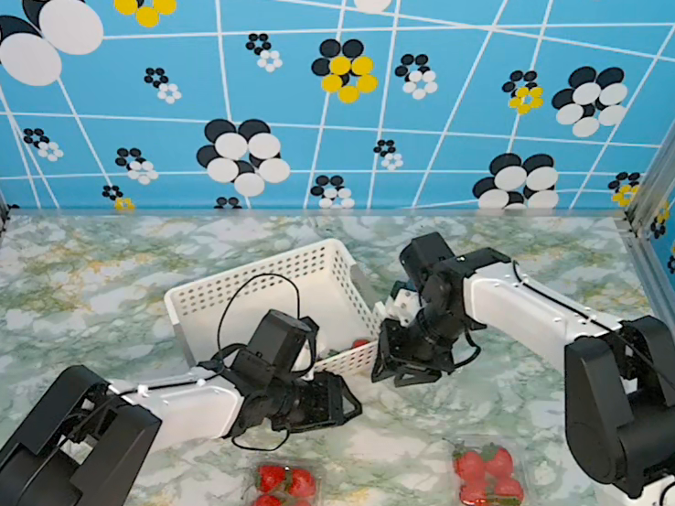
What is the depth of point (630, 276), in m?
1.142
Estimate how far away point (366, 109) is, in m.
1.108
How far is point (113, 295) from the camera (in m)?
1.123
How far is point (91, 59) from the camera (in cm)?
102.3
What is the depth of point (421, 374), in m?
0.901
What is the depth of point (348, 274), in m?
1.068
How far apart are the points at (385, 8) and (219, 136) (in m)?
0.341
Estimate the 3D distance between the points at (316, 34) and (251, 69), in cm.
11.1
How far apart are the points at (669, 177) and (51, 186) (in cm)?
108.8
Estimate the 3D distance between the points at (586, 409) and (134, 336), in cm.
68.8
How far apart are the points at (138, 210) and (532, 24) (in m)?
0.731
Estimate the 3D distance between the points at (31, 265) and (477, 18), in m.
0.819
